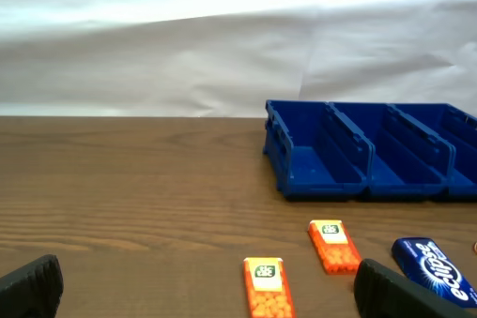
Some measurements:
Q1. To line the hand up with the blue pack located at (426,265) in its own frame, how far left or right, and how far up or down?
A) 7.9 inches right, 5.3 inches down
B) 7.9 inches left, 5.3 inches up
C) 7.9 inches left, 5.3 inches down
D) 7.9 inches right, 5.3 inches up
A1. A

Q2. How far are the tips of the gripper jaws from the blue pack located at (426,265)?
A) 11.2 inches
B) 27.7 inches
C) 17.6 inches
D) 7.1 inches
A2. A

